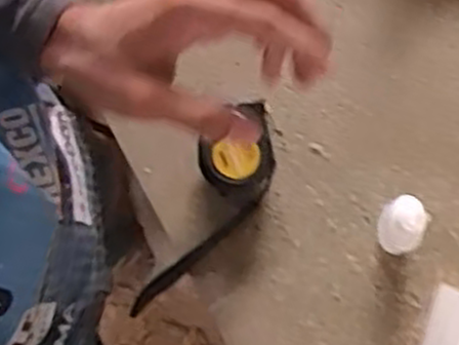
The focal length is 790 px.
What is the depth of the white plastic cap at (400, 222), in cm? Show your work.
Edge pixels: (404, 194), (404, 256)
Real size ≈ 4.7 cm
Size in pixels = 256 − 194 = 62 px
Distance = focal length × real size / size in pixels = 790 × 4.7 / 62 = 59.9 cm
